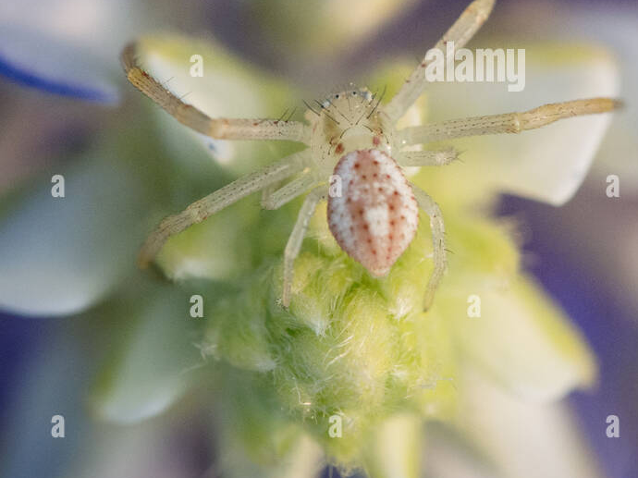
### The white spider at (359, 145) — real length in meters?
Roughly 0.014 metres

